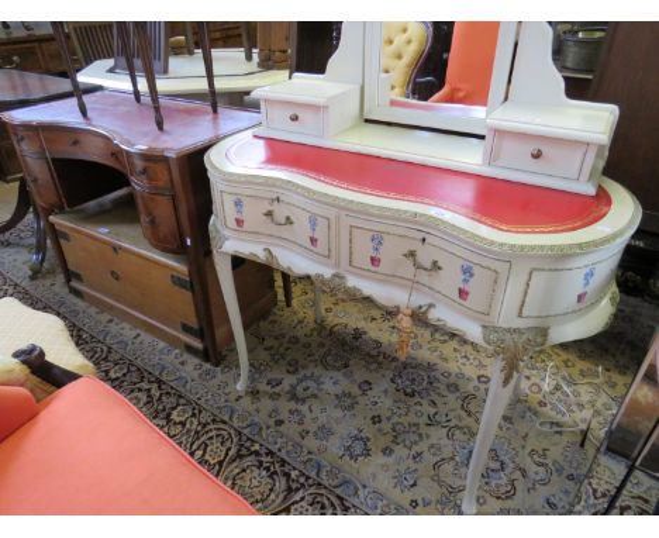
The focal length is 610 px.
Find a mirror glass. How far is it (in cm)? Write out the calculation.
Position in the image: (437, 66)
Endpoints: (379, 66), (493, 65)
Size in the image = √((493 − 379)² + (66 − 65)²) = 114 px
Physical size ≈ 33.9 cm
Depth = focal length × physical size ÷ size in the image = 610 × 33.9 ÷ 114 = 181.4 cm
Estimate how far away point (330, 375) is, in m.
2.344
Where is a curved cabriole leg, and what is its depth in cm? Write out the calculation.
Position in the image: (499, 395)
Endpoints: (463, 513), (518, 328)
Size in the image = √((518 − 463)² + (513 − 328)²) = 193 px
Physical size ≈ 48.0 cm
Depth = focal length × physical size ÷ size in the image = 610 × 48.0 ÷ 193 = 151.7 cm
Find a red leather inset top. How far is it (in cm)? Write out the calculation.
Position in the image: (430, 188)
Endpoints: (230, 148), (599, 219)
Size in the image = √((599 − 230)² + (219 − 148)²) = 376 px
Physical size ≈ 97.3 cm
Depth = focal length × physical size ÷ size in the image = 610 × 97.3 ÷ 376 = 157.9 cm
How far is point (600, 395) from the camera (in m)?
2.211
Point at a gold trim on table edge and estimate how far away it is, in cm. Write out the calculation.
Position in the image: (428, 217)
Endpoints: (209, 171), (627, 234)
Size in the image = √((627 − 209)² + (234 − 171)²) = 423 px
Physical size ≈ 97.6 cm
Depth = focal length × physical size ÷ size in the image = 610 × 97.6 ÷ 423 = 140.7 cm
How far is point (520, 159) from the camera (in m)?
1.590
